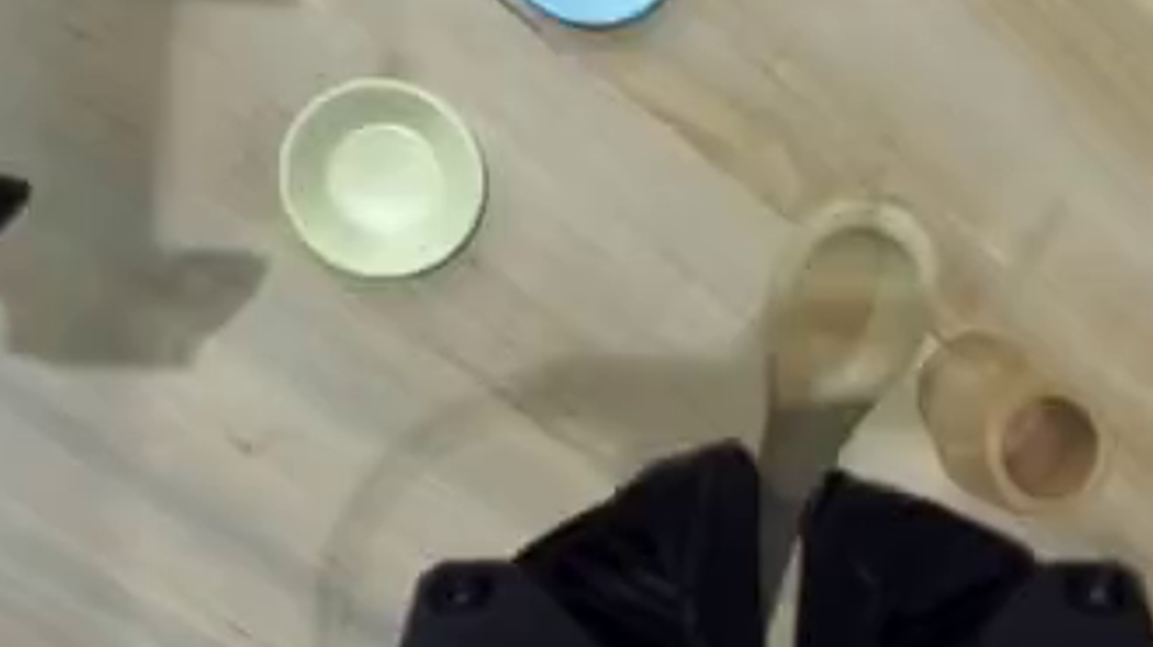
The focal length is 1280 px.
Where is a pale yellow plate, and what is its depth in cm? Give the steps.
Position in the image: (379, 148)
Edge pixels: (281, 178), (483, 178)
Apparent size = 483 - 281 = 202 px
Real size: about 7.9 cm
Depth = focal length * real size / apparent size = 1280 * 7.9 / 202 = 50.1 cm
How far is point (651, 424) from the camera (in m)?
0.554
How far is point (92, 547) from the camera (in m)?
0.508
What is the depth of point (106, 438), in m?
0.508
